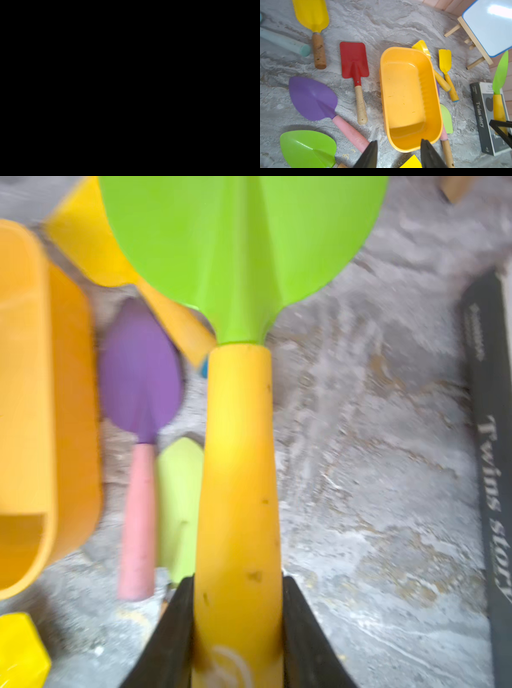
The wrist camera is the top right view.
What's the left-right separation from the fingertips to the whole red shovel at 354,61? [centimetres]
left by 12.1 centimetres
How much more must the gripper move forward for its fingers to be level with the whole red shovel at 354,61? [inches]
~8.4 inches
